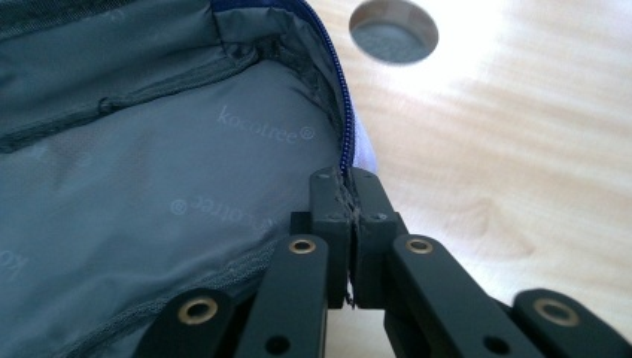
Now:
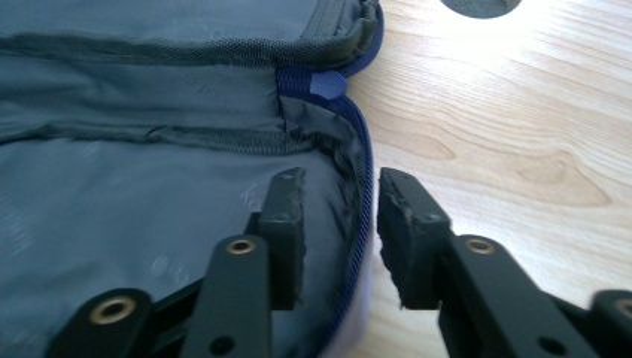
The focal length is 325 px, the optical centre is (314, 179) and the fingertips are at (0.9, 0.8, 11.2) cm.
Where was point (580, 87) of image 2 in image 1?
[497, 131]
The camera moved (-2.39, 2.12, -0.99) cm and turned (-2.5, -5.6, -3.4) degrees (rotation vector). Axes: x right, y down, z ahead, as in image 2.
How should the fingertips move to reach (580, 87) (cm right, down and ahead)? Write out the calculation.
In image 1: (497, 131)
Lens distortion: small
Without the rotation = (497, 131) rotated by (2.5, 5.6, 3.4) degrees = (546, 126)
Disparity in y = 126 - 87 = 39 px
Pixels from centre = 126 - 179 = -53 px
Depth = (focal length · move down - pixels from centre · move ahead) / disparity = (325 · 2.12 - (-53) · (-0.99)) / 39 = (689 - 52.47) / 39 = 636.53 / 39 = 16.3 cm
Right of the camera ≈ 13.5 cm
Down from the camera ≈ -4.7 cm
Offset = (right, down, depth) - fingertips = (13.5, -4.7, 16.3) - (0.9, 0.8, 11.2) = (12.6, -5.5, 5.1) cm
Would the fingertips close on that exact spot? no
